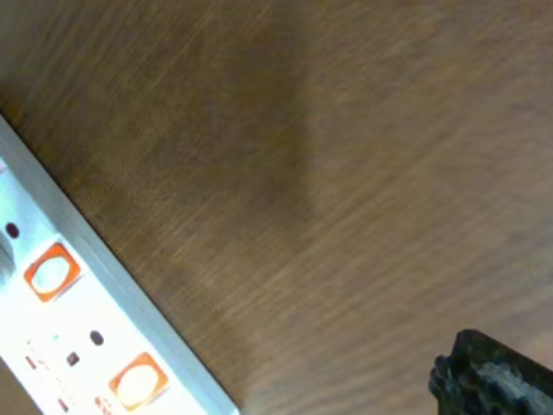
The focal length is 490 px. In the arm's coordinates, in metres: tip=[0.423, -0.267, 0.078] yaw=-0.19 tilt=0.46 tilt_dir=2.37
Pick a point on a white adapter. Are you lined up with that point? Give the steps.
White adapter: at (5, 257)
Spot straight below the gripper: (311, 232)
Offset right in the image ≈ -0.110 m
Offset up in the image ≈ -0.014 m
Image right, in the arm's axes = (cos(yaw), sin(yaw)) = (cos(-0.19), sin(-0.19)) = (0.982, -0.189)
Image up, in the arm's axes = (-sin(yaw), cos(yaw)) = (0.189, 0.982)
Move = offset right × image right + offset up × image up = -0.110 × (0.982, -0.189) + (-0.014) × (0.189, 0.982) = (-0.111, 0.007) m
New position = tip + move = (0.423, -0.267) + (-0.111, 0.007) = (0.312, -0.260) m
Distance to move = √((-0.111)² + 0.007²) = 0.111 m
Lined up (within 0.02 m)? 0.111 ≥ 0.02, so no
